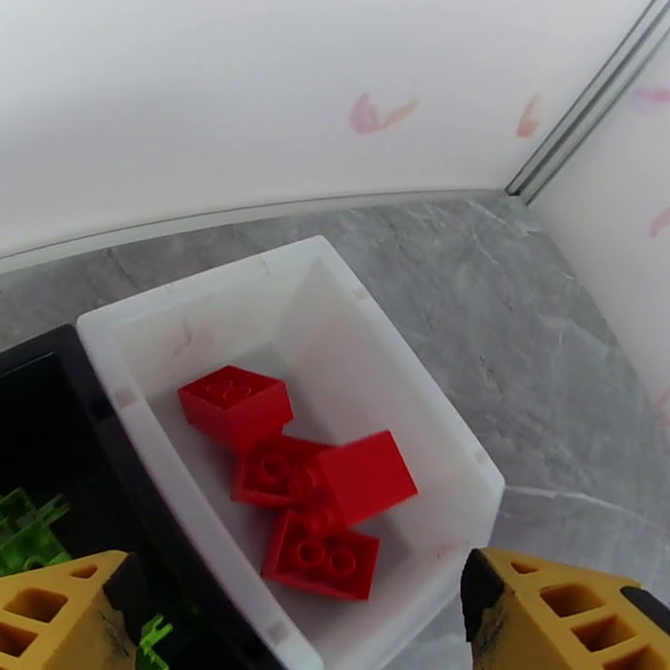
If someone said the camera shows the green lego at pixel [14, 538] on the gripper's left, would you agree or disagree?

agree

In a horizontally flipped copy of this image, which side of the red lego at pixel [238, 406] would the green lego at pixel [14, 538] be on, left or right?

right

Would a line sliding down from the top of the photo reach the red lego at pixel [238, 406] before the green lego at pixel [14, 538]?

yes

